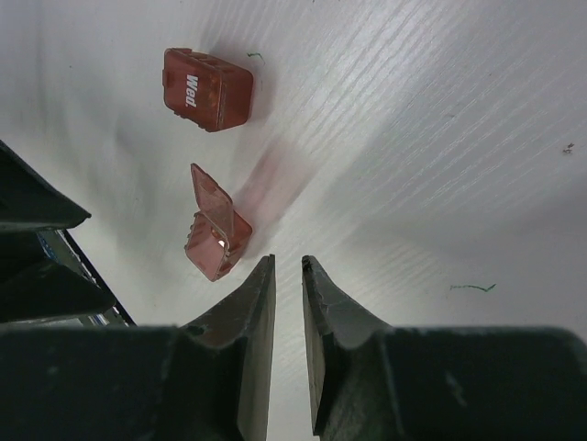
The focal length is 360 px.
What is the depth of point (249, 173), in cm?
19.0
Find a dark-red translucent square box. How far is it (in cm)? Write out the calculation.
Pixel: (208, 91)
Edge pixels: (163, 78), (249, 107)
Apparent size = sqrt((249 - 163)^2 + (107 - 78)^2) = 91 px
Real size ≈ 4.3 cm
Distance from the camera = focal length * real size / apparent size = 360 * 4.3 / 91 = 17.0 cm
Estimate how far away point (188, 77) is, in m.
0.159
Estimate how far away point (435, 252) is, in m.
0.144
